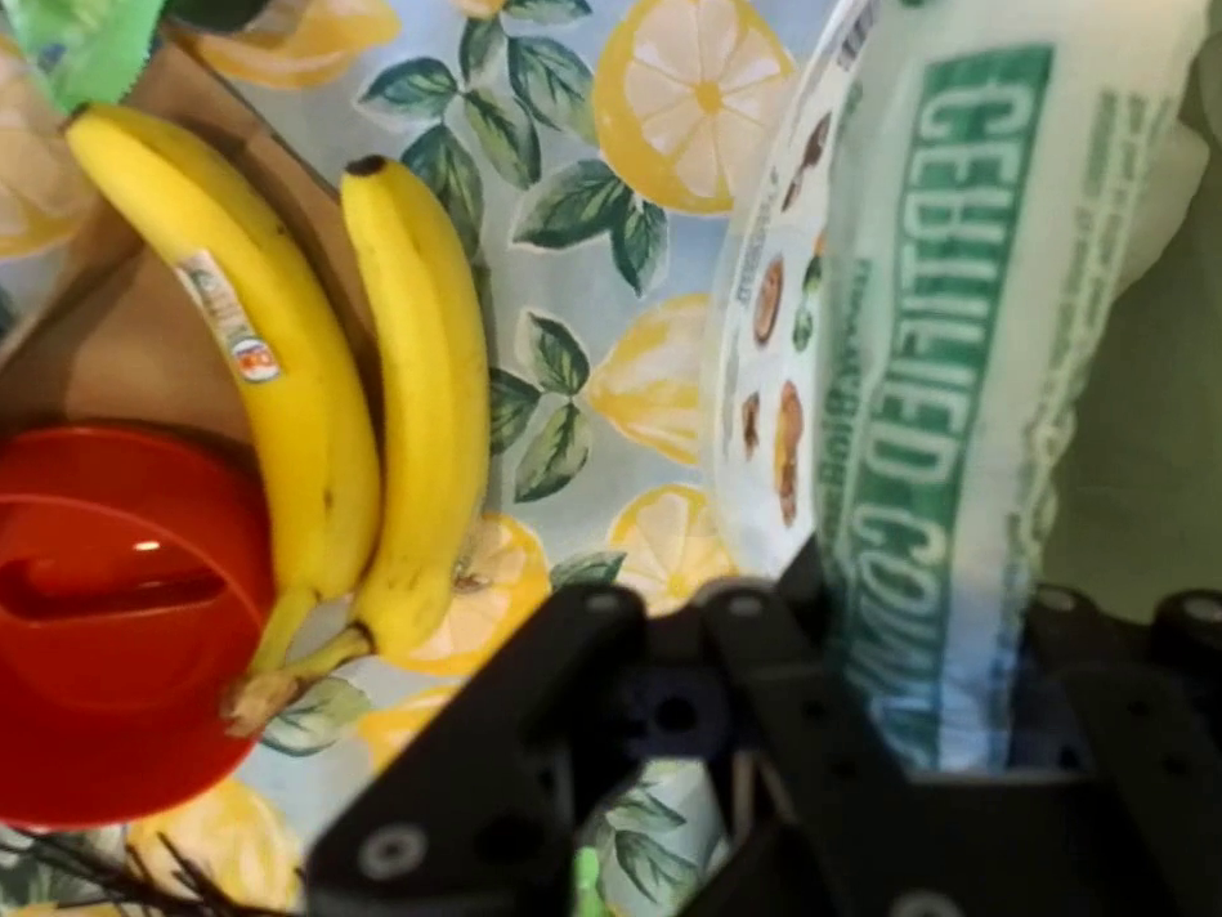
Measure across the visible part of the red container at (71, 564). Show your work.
Actual span ≈ 12.8 cm
Opposite edges: (73, 428), (73, 827)
Span in the image = 827 − 428 = 399 px
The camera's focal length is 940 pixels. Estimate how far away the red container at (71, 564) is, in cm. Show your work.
Depth = focal length × actual span / span in the image = 940 × 12.8 / 399 = 30.2 cm
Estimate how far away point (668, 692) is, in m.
0.12
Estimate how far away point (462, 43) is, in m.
0.31
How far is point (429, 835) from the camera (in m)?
0.09
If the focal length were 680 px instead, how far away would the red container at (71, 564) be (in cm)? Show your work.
Depth = focal length × actual span / span in the image = 680 × 12.8 / 399 = 21.8 cm
